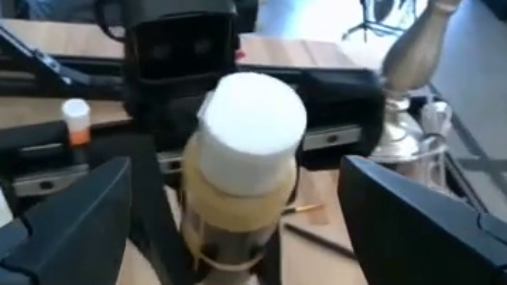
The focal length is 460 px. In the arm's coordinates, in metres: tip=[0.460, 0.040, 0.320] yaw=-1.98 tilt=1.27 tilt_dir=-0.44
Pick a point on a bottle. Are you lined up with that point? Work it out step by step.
Bottle: pixel (239, 170)
Going straight down, the gripper lands at: (247, 179)
Gap right in the image ≈ -0.002 m
Gap up in the image ≈ 0.005 m
Image right, in the arm's axes = (cos(yaw), sin(yaw)) = (cos(-1.98), sin(-1.98)) = (-0.398, -0.917)
Image up, in the arm's axes = (-sin(yaw), cos(yaw)) = (0.917, -0.398)
Move = gap right · image right + gap up · image up = -0.002 · (-0.398, -0.917) + 0.005 · (0.917, -0.398) = (0.005, 0.000) m
New position = tip + move = (0.460, 0.040) + (0.005, 0.000) = (0.465, 0.040) m
Distance to move = √(0.005² + 0.000²) = 0.005 m
Lined up (within 0.02 m)? 0.005 < 0.02, so yes
